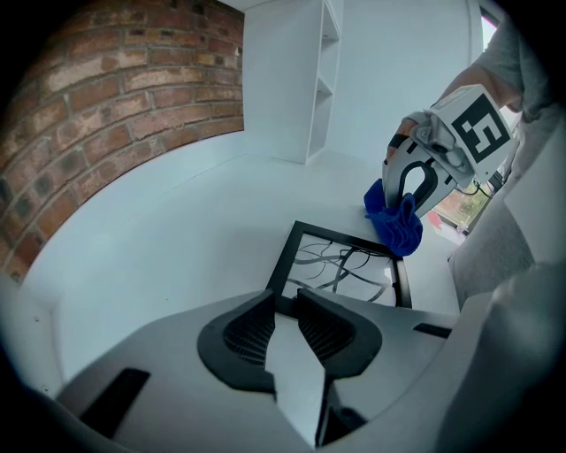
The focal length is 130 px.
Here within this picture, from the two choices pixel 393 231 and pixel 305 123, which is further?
pixel 305 123

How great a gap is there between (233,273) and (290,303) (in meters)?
0.065

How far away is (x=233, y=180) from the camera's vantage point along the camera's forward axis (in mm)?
276

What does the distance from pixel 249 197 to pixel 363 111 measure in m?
0.564

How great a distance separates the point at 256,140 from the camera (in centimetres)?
38.5

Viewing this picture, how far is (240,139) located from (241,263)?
41.4 centimetres

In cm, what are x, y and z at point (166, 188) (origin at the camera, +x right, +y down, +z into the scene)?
(-26.5, -8.1, 24.0)

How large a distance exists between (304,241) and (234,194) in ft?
0.522

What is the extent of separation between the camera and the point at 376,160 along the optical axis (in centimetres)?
46.0

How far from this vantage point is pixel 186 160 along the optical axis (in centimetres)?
26.0

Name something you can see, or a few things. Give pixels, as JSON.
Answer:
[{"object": "red brick wall", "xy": [106, 114]}]

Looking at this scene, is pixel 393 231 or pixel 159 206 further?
pixel 159 206

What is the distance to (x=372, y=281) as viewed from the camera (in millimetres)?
128

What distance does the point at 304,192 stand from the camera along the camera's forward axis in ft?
0.829

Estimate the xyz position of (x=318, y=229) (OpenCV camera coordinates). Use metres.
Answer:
(0.047, 0.007, 0.176)

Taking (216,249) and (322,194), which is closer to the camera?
(216,249)

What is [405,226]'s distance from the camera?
0.128 m

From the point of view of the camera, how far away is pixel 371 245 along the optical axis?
160mm
